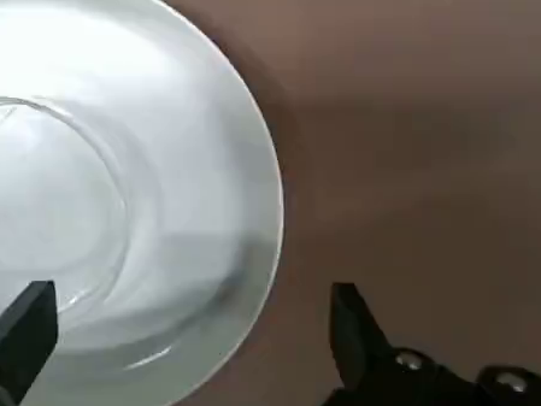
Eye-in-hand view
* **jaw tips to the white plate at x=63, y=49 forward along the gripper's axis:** 0.035 m
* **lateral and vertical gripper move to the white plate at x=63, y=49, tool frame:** 0.054 m left / 0.081 m up
